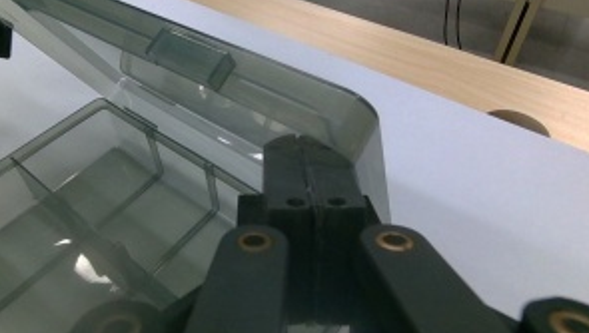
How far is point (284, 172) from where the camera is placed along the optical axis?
9.0cm

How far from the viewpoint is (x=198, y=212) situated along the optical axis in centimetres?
25.8

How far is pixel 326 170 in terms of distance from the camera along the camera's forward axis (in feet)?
0.301

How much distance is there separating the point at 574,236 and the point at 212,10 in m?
0.344

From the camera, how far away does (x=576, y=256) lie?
0.812 feet

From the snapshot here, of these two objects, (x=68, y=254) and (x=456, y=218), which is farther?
(x=456, y=218)

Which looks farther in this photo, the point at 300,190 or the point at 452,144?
the point at 452,144

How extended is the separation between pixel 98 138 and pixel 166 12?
0.191 metres

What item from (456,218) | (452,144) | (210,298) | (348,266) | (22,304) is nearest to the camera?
(210,298)

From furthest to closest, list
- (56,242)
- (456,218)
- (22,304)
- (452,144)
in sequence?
1. (452,144)
2. (456,218)
3. (56,242)
4. (22,304)

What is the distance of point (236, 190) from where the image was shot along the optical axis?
0.235m

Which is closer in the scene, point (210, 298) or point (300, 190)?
point (210, 298)

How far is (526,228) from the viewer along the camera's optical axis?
0.849ft

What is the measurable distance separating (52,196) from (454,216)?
22.6 cm

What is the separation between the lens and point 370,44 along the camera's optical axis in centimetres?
41.8

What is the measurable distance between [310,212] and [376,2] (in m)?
1.771

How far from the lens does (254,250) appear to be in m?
0.069

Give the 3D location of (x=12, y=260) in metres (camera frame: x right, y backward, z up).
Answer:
(-0.157, -0.233, -0.053)

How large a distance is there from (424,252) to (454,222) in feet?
0.672

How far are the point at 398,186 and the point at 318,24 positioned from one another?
0.232 meters

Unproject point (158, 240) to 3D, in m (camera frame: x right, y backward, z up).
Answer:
(-0.078, -0.246, -0.042)

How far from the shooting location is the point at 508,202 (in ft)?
0.887

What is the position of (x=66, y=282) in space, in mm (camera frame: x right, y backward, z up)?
(-122, -226, -62)
